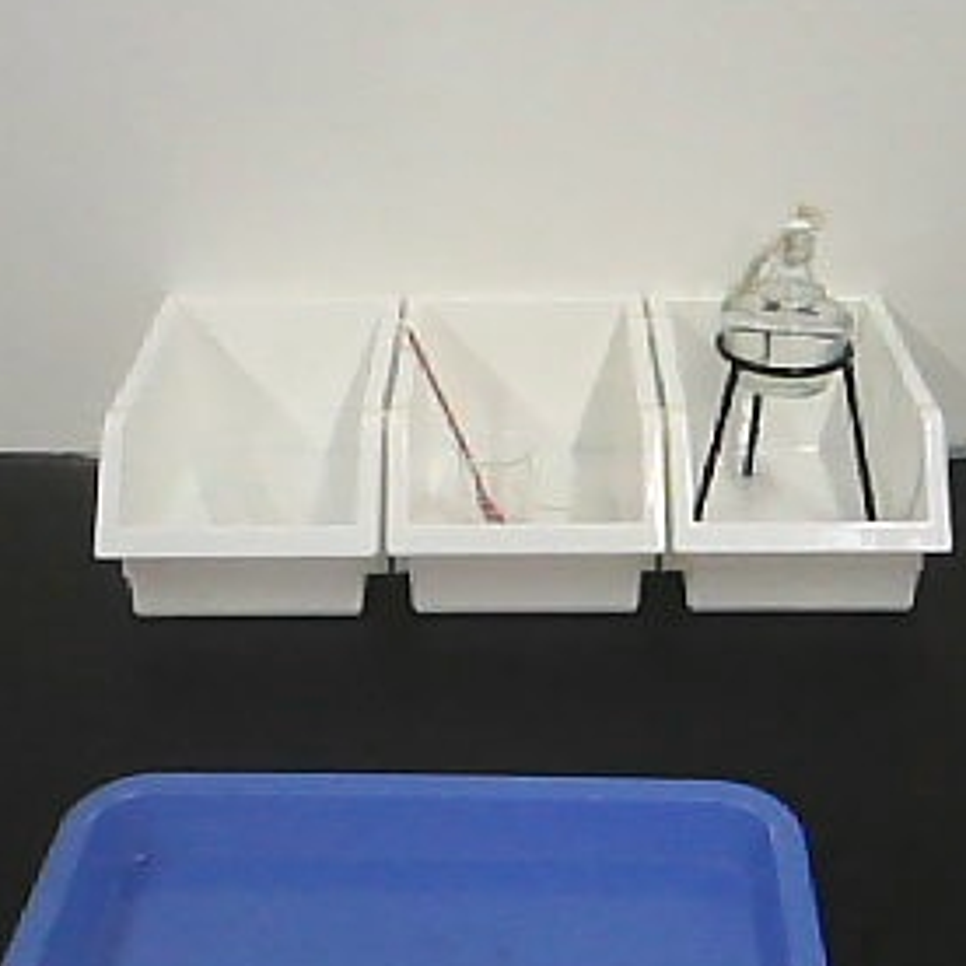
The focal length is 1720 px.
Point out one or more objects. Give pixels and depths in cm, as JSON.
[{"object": "glass alcohol lamp", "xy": [785, 334], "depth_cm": 101.6}, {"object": "small beaker in bin", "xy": [484, 481], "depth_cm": 107.4}]
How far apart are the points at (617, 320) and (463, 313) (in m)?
0.101
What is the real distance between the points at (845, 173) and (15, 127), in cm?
52.2
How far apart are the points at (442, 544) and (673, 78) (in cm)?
33.5
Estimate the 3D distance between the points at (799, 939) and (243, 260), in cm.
59.3
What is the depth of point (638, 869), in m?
0.789
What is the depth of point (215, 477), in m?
1.122
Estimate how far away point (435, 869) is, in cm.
78.9
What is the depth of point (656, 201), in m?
1.099
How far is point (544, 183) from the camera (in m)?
1.098
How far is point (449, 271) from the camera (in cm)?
111.9
